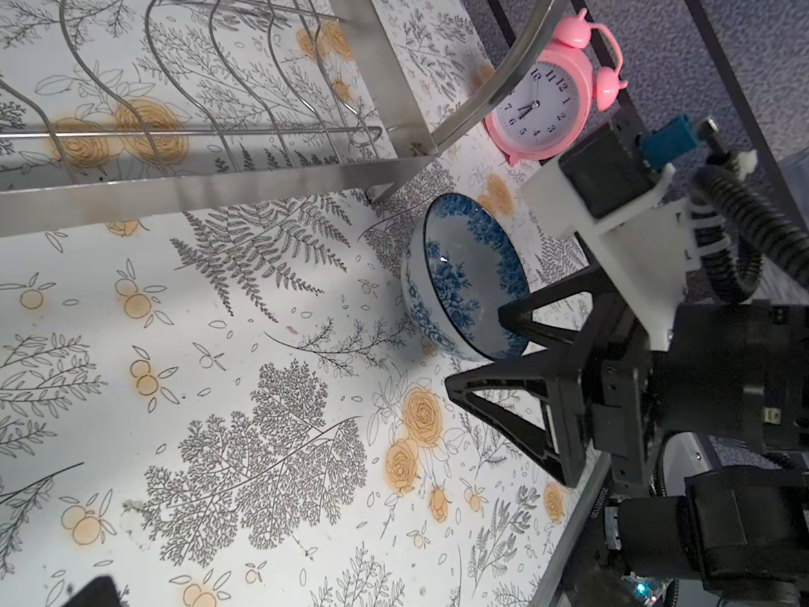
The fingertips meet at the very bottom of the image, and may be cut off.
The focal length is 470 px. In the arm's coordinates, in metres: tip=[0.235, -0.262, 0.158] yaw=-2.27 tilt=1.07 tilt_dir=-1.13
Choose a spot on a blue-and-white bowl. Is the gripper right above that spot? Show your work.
Blue-and-white bowl: at (463, 276)
Where the gripper would land: (143, 584)
Gap right in the image: about 0.202 m
Gap up in the image: about 0.201 m
Image right, in the arm's axes = (cos(yaw), sin(yaw)) = (cos(-2.27), sin(-2.27)) = (-0.644, -0.765)
Image up, in the arm's axes = (-sin(yaw), cos(yaw)) = (0.765, -0.644)
Move = gap right * image right + gap up * image up = 0.202 * (-0.644, -0.765) + 0.201 * (0.765, -0.644) = (0.024, -0.284) m
New position = tip + move = (0.235, -0.262) + (0.024, -0.284) = (0.259, -0.546) m
Distance to move = sqrt(0.024^2 + (-0.284)^2) = 0.285 m
Lined up (within 0.02 m)? 0.285 >= 0.02, so no
